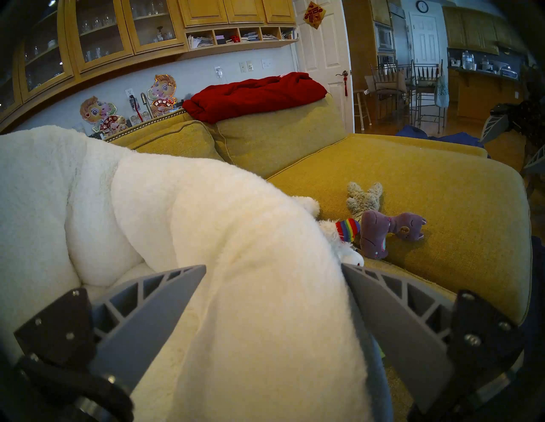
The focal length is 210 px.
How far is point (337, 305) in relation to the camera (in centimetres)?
8.2

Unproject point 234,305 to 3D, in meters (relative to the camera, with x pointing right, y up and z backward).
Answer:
(-0.017, -0.043, -0.093)

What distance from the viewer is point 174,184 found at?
0.197 metres

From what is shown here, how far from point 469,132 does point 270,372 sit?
3914mm

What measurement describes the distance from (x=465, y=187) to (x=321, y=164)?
389 mm

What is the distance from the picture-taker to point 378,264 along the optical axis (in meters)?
0.326

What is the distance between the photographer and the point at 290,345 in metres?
0.069

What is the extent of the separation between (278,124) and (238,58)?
1.859 meters

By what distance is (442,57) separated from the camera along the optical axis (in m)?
3.253

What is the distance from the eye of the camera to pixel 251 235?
0.401 ft

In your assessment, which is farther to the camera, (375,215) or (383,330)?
(375,215)

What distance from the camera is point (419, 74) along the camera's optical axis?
2.524 metres

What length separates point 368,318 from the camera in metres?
0.082

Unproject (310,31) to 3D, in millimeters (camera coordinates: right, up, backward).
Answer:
(457, 2146, -2161)

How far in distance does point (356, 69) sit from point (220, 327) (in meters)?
3.983

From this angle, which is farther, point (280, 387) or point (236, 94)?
point (236, 94)

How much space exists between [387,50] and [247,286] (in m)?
4.380

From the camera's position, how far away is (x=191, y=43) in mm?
1461

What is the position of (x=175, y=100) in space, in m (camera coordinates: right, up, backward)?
(-0.887, 1.017, -1.761)

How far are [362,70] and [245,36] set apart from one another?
2146mm

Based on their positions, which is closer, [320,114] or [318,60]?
[320,114]

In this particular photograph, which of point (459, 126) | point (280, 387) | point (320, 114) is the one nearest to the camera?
point (280, 387)

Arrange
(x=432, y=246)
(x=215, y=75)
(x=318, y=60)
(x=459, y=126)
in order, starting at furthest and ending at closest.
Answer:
1. (x=459, y=126)
2. (x=318, y=60)
3. (x=215, y=75)
4. (x=432, y=246)
